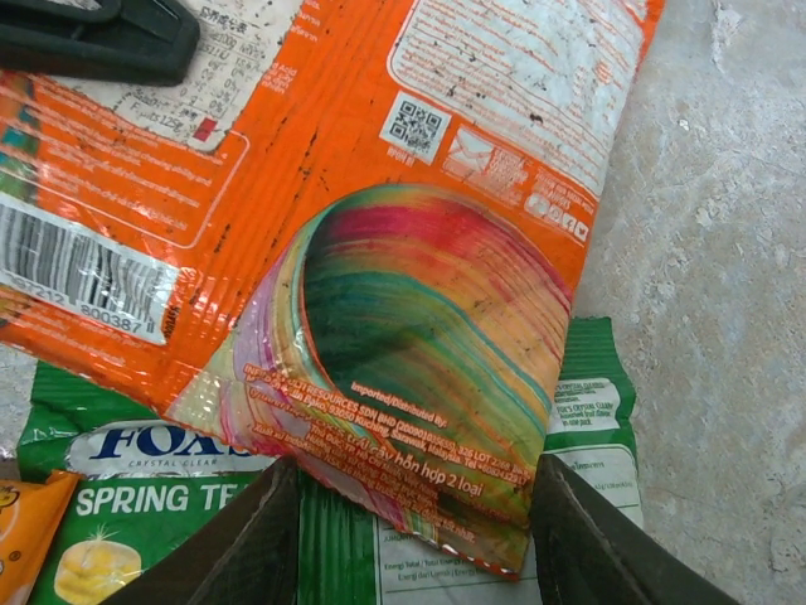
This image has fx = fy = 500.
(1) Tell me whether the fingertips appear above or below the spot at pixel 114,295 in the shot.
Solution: below
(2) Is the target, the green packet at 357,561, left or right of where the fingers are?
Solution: left
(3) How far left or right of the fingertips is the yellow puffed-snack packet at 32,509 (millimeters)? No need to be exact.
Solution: left by 70 millimeters
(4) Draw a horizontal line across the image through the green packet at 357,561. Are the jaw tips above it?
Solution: yes
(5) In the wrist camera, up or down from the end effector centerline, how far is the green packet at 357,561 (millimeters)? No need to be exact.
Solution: down by 10 millimeters
